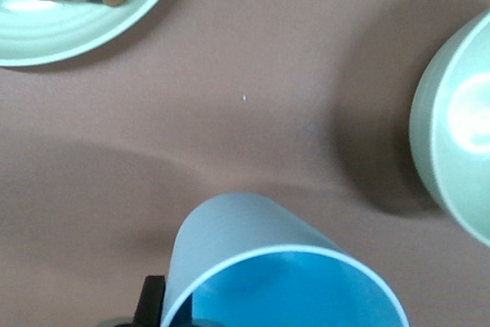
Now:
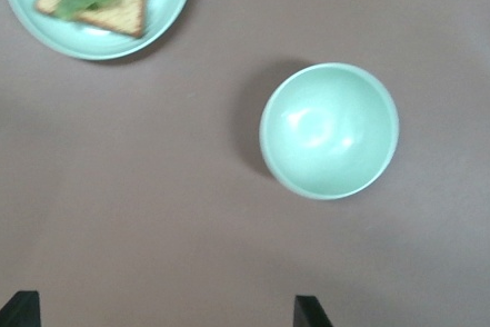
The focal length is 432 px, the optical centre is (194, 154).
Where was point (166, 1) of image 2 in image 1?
out of view
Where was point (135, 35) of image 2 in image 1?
out of view
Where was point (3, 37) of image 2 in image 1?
out of view
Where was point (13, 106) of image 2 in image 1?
out of view
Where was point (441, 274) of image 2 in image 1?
out of view
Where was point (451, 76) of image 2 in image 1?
out of view
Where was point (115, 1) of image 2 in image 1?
out of view
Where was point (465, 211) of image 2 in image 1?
out of view
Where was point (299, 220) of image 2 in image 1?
[473, 281]
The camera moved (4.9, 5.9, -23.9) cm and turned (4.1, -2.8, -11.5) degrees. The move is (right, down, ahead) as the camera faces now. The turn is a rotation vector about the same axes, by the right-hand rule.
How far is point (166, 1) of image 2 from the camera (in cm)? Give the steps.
In image 1: out of view, so can't triangulate
Depth ≈ 46.3 cm
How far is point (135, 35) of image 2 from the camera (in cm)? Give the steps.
In image 1: out of view, so can't triangulate
Depth ≈ 45.7 cm
